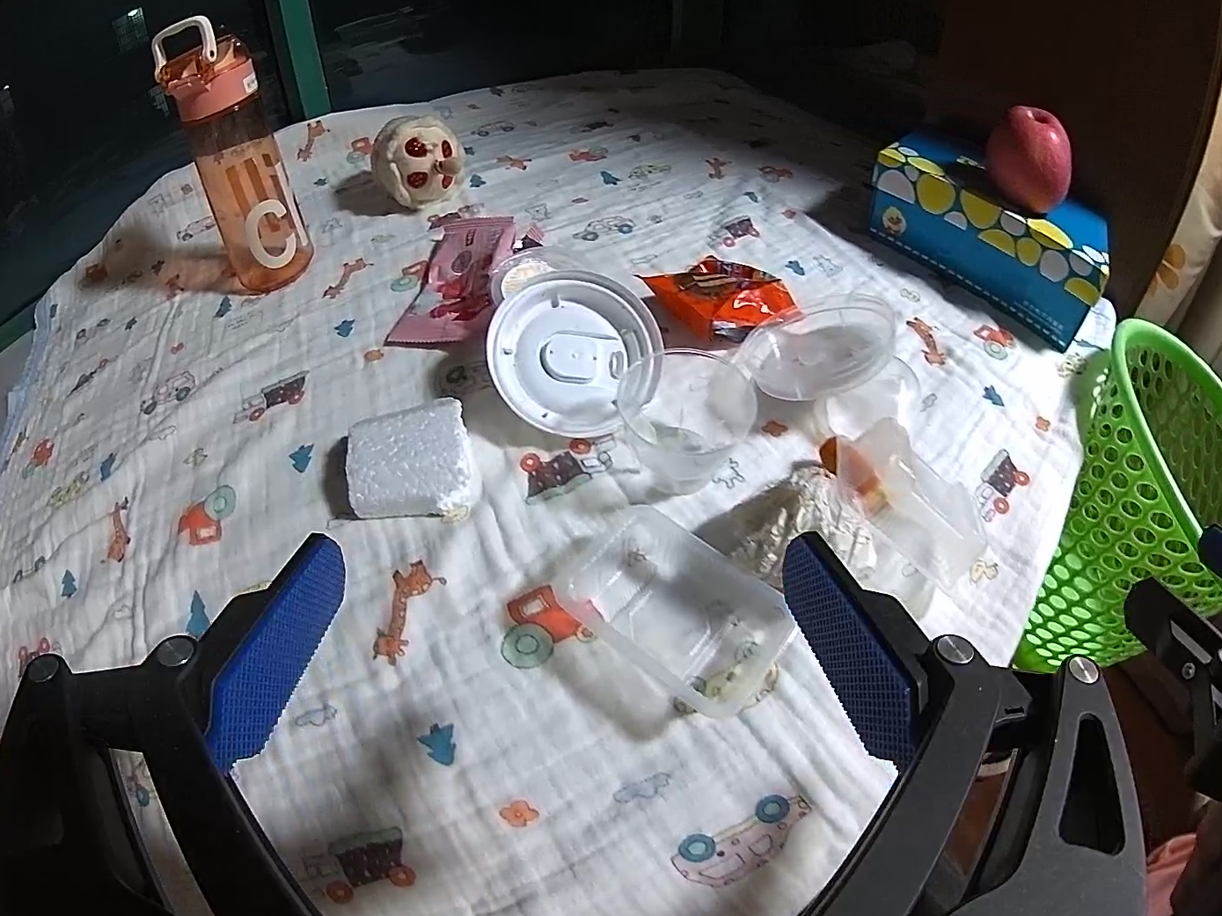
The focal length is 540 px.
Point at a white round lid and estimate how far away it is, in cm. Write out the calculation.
Pixel: (561, 345)
Edges: (496, 310), (620, 379)
Span in pixels = √((620 − 496)² + (379 − 310)²) = 142 px
Real span ≈ 7.9 cm
Depth = focal length × real span / span in pixels = 540 × 7.9 / 142 = 30.0 cm
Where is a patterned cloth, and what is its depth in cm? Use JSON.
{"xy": [429, 781], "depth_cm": 17.0}
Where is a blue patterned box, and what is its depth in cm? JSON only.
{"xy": [933, 206], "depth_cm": 34.2}
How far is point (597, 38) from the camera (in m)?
0.691
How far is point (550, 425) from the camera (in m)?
0.284
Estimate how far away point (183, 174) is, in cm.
48.0
